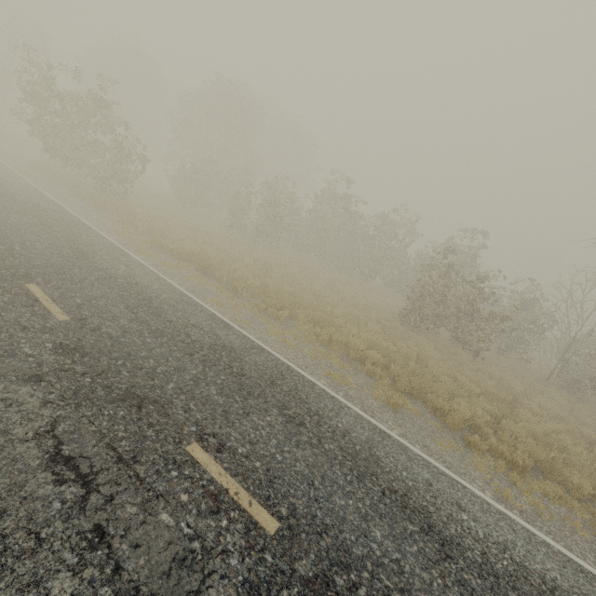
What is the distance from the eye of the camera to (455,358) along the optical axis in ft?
46.3

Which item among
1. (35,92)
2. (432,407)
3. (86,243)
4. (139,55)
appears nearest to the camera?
(432,407)

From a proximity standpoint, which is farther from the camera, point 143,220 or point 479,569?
point 143,220

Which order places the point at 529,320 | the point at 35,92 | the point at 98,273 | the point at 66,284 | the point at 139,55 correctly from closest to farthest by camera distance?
the point at 66,284 < the point at 98,273 < the point at 35,92 < the point at 529,320 < the point at 139,55

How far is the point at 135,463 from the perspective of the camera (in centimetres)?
350

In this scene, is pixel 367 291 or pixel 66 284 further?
pixel 367 291

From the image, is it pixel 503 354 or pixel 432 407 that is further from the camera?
pixel 503 354

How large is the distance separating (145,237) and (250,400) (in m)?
11.1

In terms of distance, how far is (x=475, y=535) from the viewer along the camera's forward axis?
4.54 m

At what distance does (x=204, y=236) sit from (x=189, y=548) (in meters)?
16.4

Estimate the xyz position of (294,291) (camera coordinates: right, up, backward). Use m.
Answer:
(-0.15, 0.32, -13.79)

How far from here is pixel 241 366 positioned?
249 inches

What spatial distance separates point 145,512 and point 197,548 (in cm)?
65

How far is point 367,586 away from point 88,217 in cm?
1519

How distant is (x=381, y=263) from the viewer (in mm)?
24031

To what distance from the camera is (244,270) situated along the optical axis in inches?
473

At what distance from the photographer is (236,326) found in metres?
8.21

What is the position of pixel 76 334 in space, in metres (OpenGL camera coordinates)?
(-3.83, -0.64, -5.16)

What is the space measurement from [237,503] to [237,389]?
2.16m

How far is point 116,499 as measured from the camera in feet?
10.1

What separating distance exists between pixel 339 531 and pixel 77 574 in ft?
8.90

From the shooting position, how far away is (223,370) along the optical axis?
5.93 m
